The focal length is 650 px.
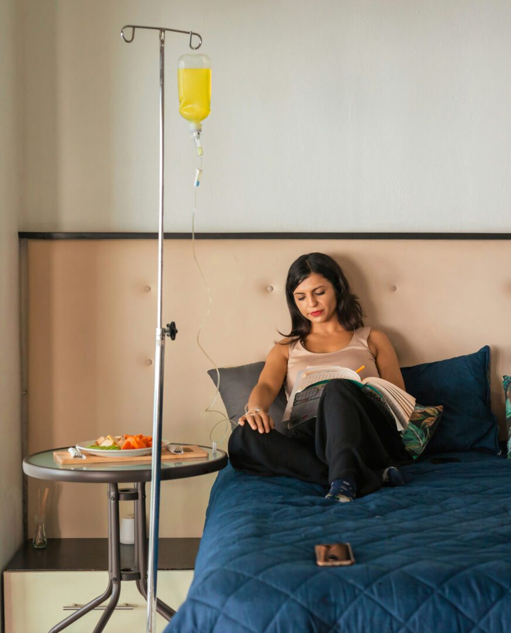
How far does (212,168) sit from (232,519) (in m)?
1.41

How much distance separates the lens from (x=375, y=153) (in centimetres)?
242

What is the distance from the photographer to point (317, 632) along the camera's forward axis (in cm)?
100

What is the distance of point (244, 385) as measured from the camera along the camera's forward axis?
226 cm

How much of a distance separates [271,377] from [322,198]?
2.28 feet

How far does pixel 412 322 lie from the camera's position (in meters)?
2.38

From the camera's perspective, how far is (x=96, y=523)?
229cm

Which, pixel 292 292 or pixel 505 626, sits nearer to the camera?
pixel 505 626

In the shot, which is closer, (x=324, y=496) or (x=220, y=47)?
(x=324, y=496)

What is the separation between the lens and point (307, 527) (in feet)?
4.24

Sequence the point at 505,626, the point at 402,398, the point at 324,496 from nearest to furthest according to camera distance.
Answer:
the point at 505,626 < the point at 324,496 < the point at 402,398

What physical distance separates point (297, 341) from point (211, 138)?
2.66ft

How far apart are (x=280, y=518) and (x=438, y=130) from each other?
5.45ft

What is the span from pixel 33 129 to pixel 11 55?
25cm

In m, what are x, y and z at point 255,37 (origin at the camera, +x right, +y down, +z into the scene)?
(0.00, -1.03, 2.41)

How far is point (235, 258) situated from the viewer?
2.34 meters

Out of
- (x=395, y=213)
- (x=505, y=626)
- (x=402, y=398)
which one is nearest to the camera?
(x=505, y=626)

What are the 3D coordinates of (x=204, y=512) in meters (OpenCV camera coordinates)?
(-0.18, 0.69, 2.30)

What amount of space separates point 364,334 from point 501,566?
127 cm

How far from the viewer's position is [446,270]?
7.77 ft

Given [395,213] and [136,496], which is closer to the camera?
[136,496]

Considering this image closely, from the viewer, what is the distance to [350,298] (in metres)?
2.33

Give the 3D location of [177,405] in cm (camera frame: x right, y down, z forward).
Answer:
(-28, 32, 233)
